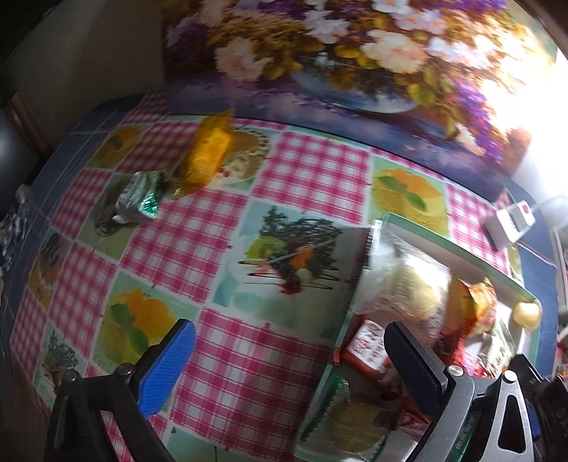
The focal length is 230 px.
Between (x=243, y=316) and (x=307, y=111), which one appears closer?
(x=243, y=316)

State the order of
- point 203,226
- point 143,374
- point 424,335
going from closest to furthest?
point 143,374 < point 424,335 < point 203,226

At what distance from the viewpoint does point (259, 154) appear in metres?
0.277

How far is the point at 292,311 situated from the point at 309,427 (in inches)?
4.13

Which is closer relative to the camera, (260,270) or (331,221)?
(260,270)

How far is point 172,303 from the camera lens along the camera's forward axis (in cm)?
19.2

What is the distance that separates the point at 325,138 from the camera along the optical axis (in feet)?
0.965

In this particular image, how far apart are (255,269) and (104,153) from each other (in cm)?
38.0

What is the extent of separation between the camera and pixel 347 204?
9.50 inches

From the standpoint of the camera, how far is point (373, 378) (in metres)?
0.136

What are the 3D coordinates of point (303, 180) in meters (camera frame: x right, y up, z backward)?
(0.022, 0.058, -0.256)

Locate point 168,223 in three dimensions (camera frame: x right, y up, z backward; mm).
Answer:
(-131, 11, -233)

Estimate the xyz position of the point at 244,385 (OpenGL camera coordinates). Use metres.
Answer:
(-0.034, -0.130, -0.158)

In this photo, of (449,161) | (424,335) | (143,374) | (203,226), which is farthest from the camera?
(449,161)

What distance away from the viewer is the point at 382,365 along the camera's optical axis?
140 millimetres

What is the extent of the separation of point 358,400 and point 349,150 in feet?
0.929

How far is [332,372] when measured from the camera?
14.7 cm

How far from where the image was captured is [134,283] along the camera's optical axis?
20.0 centimetres

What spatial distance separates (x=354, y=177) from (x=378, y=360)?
20.2 cm

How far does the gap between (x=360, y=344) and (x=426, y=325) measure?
0.060m

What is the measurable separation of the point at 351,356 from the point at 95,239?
327 millimetres

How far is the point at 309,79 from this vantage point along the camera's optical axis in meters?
0.249
